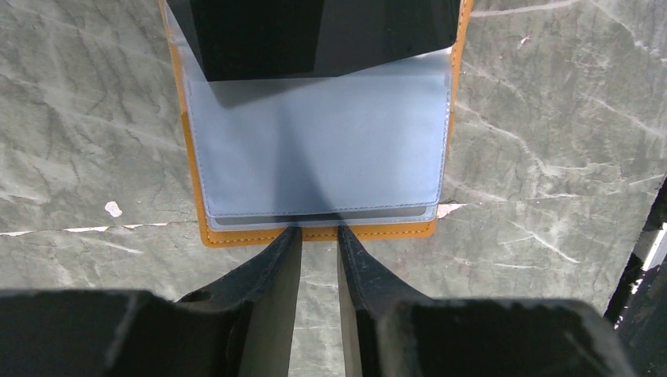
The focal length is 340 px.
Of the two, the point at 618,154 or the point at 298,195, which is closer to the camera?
the point at 298,195

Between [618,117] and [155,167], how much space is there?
199mm

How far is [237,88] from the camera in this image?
116 millimetres

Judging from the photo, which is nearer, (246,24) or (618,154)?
(246,24)

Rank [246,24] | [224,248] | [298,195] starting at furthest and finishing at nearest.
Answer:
1. [224,248]
2. [298,195]
3. [246,24]

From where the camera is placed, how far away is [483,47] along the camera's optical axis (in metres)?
0.131

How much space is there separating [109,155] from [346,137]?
0.301ft

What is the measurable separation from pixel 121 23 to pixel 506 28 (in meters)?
0.137

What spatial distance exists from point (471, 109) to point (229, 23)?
97 millimetres

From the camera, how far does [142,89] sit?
123 mm

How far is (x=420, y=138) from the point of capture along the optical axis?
12.9 cm

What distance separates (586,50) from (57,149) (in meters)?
0.209

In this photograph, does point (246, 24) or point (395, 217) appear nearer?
point (246, 24)

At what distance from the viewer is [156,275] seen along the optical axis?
156 millimetres

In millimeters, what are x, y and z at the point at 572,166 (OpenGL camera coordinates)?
(111, 10, -158)

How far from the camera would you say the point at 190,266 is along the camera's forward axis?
0.156m

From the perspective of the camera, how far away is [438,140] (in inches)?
5.13

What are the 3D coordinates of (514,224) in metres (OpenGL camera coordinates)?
(0.089, -0.018, -0.168)

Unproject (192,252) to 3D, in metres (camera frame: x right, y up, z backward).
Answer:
(-0.063, -0.029, -0.153)

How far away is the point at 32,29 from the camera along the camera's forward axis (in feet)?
0.366

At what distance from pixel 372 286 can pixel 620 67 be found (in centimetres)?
14.4

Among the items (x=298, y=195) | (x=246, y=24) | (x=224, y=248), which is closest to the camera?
(x=246, y=24)

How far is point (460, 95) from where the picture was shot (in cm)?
13.8
